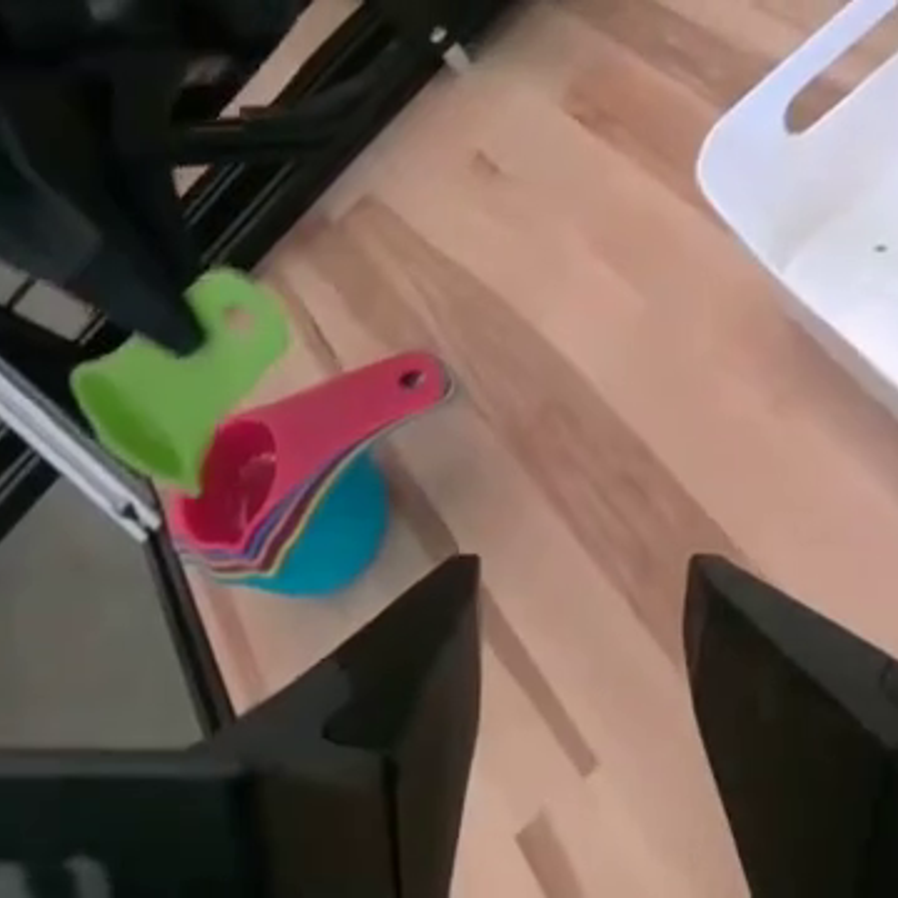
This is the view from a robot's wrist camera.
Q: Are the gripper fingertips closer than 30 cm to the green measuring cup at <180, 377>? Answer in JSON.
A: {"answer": true}
